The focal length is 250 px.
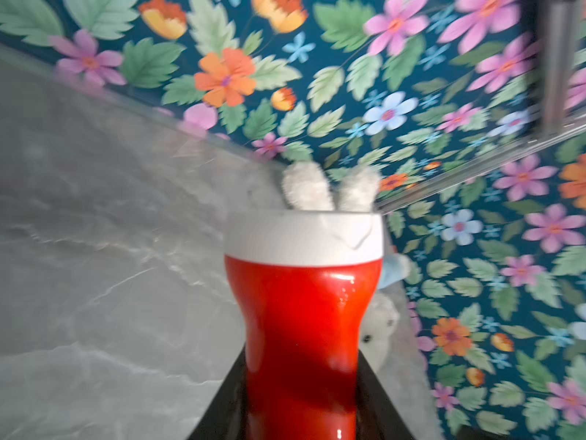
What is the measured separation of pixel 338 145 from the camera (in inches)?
18.53

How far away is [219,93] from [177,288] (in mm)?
237

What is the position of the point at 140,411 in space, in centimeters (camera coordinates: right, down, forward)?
(-12.5, 14.9, 20.8)

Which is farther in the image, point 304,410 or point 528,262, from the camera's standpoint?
point 528,262

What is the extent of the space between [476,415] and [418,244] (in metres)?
0.42

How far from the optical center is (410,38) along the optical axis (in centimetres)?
29.9

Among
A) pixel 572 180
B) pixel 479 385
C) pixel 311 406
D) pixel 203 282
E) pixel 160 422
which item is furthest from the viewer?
pixel 479 385

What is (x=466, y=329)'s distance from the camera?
62.7cm

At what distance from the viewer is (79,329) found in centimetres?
20.1

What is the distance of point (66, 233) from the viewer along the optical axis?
0.21m

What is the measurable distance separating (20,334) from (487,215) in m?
0.82

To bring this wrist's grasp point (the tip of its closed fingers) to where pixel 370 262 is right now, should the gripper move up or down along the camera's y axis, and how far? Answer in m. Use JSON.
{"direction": "up", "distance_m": 0.040}

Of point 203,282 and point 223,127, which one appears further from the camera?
point 223,127

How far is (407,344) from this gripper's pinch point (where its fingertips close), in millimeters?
553

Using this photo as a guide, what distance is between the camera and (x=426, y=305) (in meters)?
0.71

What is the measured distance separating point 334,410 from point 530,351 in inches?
29.21

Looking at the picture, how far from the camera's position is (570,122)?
0.47 m

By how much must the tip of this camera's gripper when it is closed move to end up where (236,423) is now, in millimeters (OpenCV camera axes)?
(-18, -5, -35)

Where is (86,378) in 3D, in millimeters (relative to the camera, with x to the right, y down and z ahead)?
(-157, 113, 195)

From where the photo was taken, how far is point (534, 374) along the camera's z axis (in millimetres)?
519

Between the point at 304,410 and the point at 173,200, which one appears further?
the point at 173,200

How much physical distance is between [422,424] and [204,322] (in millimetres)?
504

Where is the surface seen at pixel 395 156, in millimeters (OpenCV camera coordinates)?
(231, -134, 542)

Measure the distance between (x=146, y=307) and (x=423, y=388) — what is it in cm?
58.0

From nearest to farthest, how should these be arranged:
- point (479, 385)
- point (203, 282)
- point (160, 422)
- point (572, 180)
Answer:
1. point (160, 422)
2. point (203, 282)
3. point (572, 180)
4. point (479, 385)

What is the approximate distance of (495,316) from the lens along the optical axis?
1.912 feet

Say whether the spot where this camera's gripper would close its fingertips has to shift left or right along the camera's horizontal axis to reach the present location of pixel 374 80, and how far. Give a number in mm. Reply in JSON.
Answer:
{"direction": "right", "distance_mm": 113}
